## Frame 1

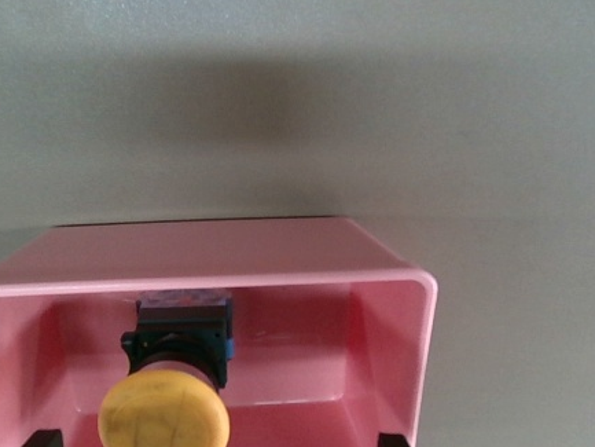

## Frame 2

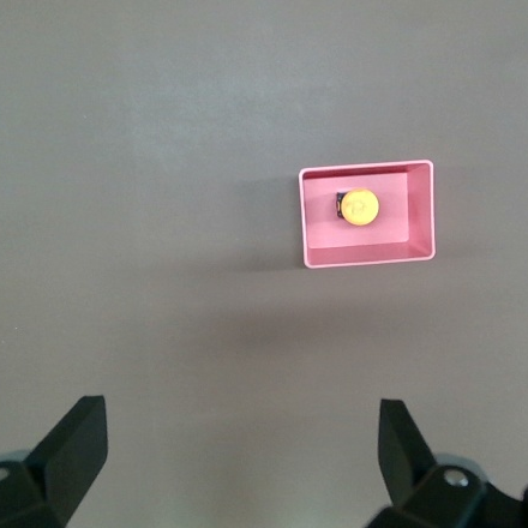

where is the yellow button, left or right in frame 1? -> left
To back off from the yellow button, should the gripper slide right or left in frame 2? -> left
